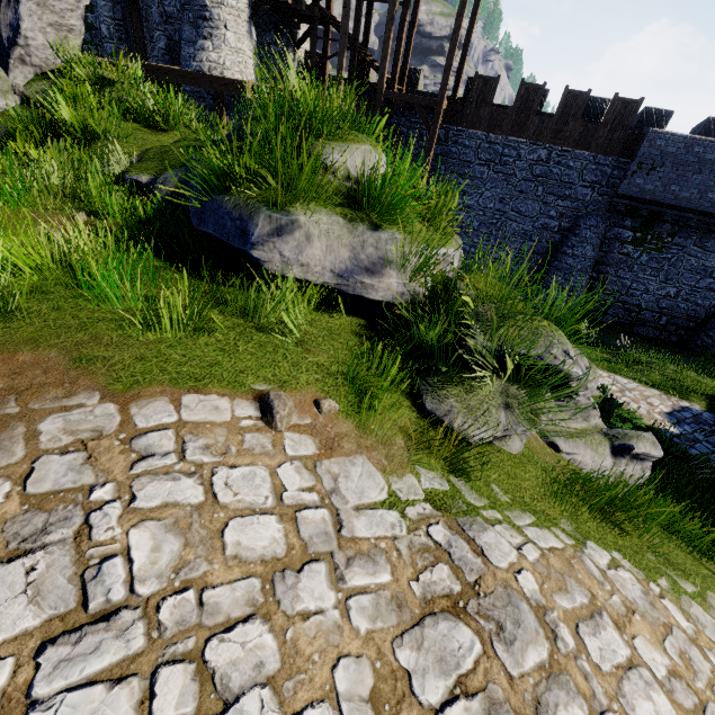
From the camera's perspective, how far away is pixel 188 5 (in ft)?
52.0

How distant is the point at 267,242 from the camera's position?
3.61 metres

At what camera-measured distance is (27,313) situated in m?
3.00

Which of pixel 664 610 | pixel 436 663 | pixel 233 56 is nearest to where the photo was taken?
pixel 436 663

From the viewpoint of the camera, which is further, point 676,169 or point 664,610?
point 676,169

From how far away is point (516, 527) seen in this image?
2743 mm

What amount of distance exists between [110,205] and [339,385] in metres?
4.23

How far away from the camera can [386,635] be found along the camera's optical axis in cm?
187

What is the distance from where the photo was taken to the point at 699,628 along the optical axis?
2.71 meters

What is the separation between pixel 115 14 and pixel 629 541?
27554mm

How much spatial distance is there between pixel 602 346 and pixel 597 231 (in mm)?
5870

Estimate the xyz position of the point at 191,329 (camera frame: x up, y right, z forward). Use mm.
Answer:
(253, -1495, 3246)

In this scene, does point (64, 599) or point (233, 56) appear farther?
point (233, 56)

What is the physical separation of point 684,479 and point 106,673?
10032 millimetres

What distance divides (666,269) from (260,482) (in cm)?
2302

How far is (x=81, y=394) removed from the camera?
7.93ft

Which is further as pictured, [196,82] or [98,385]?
[196,82]

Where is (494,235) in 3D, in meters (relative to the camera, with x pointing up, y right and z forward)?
(6.71, 7.57, 19.90)

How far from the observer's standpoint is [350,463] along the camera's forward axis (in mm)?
2735

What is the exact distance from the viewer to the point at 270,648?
1613 millimetres

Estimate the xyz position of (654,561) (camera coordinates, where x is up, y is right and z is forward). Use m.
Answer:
(-1.87, 2.72, 3.31)

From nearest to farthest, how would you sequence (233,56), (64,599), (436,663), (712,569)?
(64,599), (436,663), (712,569), (233,56)

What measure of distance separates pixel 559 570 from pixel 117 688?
8.40 feet
